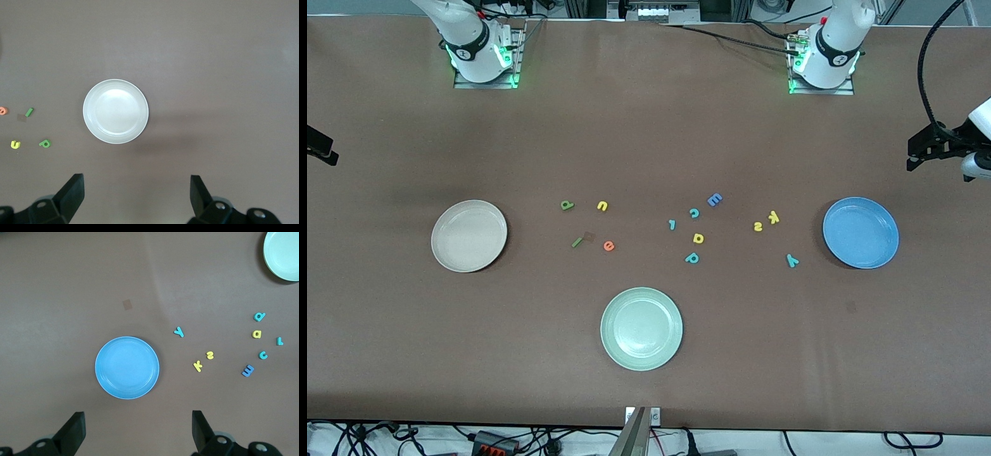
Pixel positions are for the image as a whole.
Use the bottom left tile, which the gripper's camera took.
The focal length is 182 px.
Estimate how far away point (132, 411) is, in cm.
59.8
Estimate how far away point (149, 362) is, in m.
0.57
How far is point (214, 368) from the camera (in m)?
0.58
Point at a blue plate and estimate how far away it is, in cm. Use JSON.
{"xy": [127, 367], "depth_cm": 57.8}
